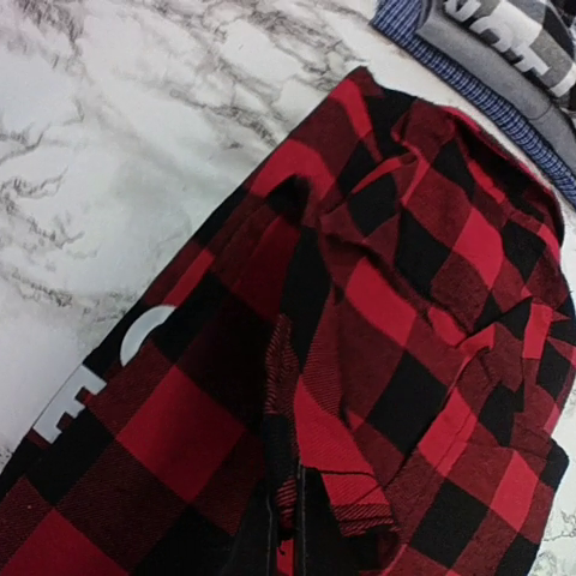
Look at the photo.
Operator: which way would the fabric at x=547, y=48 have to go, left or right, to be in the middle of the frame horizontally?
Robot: Left.
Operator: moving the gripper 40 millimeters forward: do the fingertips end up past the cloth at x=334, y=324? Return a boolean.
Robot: False
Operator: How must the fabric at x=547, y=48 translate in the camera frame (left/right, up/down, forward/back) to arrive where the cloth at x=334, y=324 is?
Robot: 187 millimeters to the left / 197 millimeters down / 62 millimeters back.
